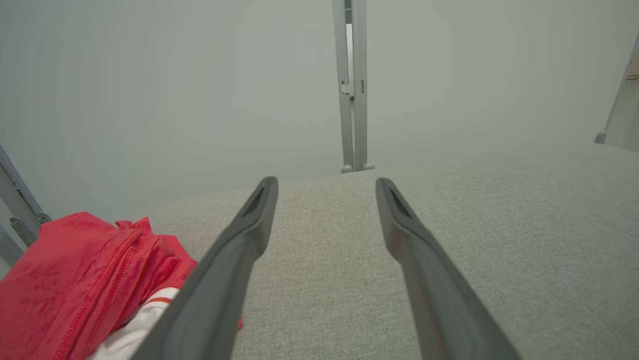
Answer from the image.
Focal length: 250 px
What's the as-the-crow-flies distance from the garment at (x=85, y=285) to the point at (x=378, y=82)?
72.3 centimeters
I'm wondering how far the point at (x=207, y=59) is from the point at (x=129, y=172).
42.7 centimeters
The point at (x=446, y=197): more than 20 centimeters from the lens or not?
yes
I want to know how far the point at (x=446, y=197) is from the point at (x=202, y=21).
67.2 centimeters
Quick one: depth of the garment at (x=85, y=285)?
18.1 centimeters
